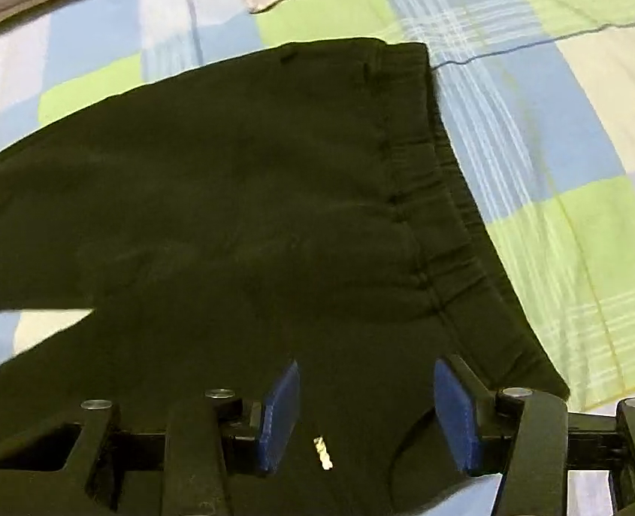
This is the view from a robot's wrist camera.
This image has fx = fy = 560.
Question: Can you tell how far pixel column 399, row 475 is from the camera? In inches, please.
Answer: That's 13.9 in.

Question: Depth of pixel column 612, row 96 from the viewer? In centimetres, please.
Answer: That's 44.6 cm.

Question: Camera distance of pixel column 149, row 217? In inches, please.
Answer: Estimated at 18.5 in.

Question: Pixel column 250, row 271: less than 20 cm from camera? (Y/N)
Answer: N.

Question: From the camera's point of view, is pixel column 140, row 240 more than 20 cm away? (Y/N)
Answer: Y.

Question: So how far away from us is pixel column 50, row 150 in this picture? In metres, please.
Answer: Depth: 0.544 m.

